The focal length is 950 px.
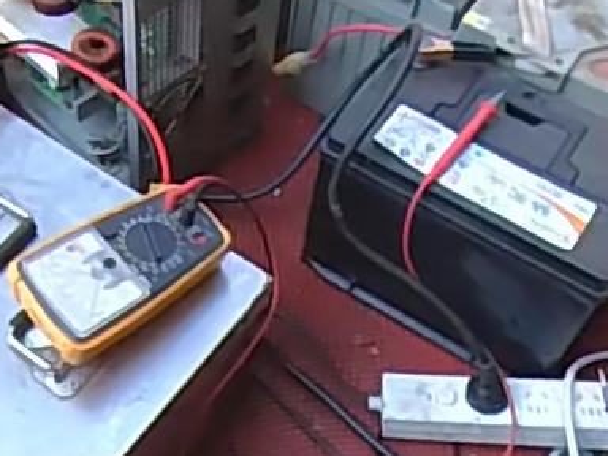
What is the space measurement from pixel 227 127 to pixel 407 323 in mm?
264

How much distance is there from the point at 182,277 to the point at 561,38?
420mm

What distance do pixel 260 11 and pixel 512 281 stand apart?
1.106 ft

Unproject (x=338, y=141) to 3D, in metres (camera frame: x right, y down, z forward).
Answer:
(0.027, -0.072, 0.805)

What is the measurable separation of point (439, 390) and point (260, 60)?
0.358m

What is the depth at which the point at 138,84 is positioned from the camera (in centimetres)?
82.4

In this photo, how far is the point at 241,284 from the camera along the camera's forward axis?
748 millimetres

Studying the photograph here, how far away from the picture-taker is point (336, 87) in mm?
1029

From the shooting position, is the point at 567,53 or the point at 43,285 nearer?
the point at 43,285

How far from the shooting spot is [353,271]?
935mm

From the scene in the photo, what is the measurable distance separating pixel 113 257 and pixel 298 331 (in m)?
0.283

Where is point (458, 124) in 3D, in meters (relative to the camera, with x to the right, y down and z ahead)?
(0.128, -0.088, 0.835)

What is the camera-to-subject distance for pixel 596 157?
829 mm

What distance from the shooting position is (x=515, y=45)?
885 mm

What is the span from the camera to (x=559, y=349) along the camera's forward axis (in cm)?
85.9

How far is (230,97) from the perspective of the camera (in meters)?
0.957

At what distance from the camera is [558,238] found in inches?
30.53

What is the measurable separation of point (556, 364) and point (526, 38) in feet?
0.947

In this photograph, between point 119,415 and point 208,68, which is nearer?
point 119,415

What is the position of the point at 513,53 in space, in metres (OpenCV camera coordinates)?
(0.184, -0.157, 0.886)
